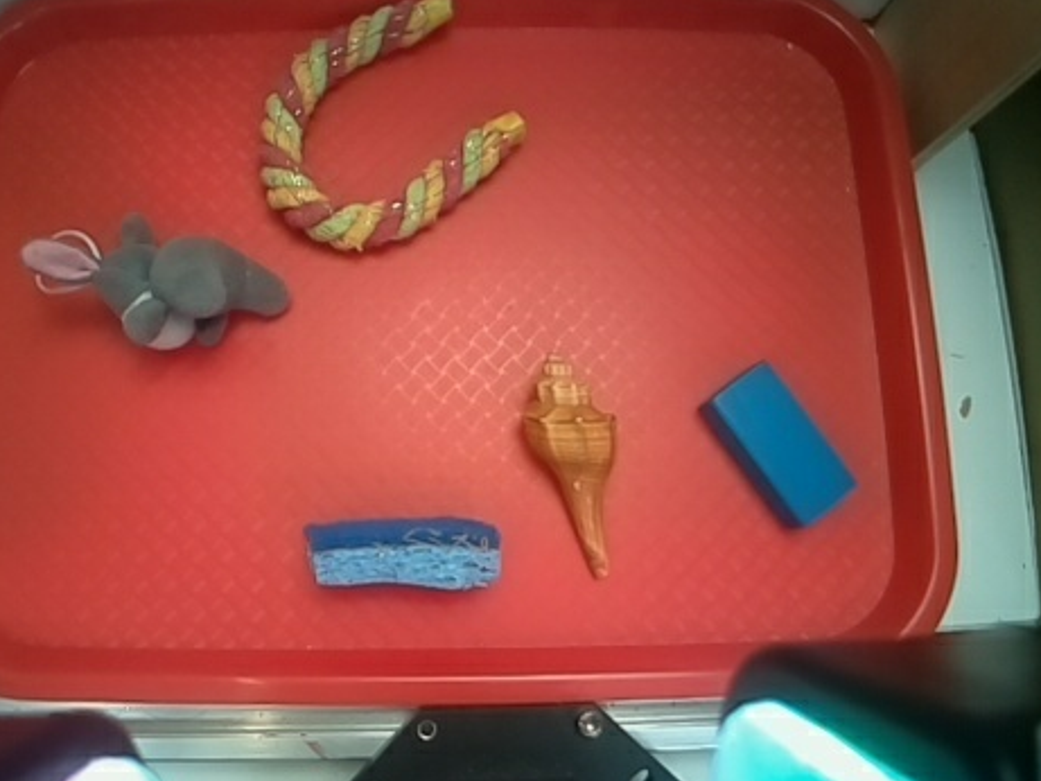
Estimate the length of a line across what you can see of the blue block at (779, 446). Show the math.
True size ≈ 3.7 cm
Opposite edges: (746, 472), (813, 422)
Size in pixels = √((813 − 746)² + (472 − 422)²) = 84 px
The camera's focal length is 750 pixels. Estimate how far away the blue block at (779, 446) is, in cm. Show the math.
Distance = focal length × true size / size in pixels = 750 × 3.7 / 84 = 33.0 cm
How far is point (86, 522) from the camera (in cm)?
33.4
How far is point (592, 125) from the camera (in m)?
0.35
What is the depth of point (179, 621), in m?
0.33
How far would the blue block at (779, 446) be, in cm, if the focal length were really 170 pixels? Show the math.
Distance = focal length × true size / size in pixels = 170 × 3.7 / 84 = 7.5 cm
